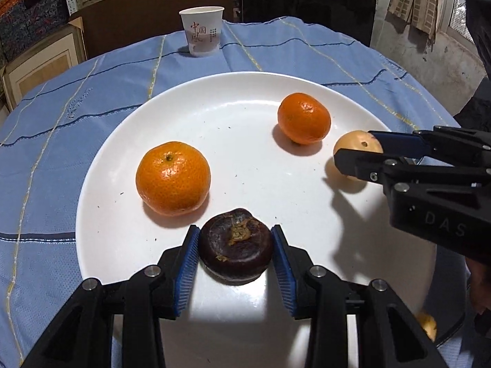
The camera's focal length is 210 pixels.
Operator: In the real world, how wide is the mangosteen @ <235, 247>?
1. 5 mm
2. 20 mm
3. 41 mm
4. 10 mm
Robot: 3.
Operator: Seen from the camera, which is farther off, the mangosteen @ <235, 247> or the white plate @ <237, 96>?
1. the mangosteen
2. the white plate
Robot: 2.
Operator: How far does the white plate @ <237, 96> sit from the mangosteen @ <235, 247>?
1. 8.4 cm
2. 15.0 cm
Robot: 2.
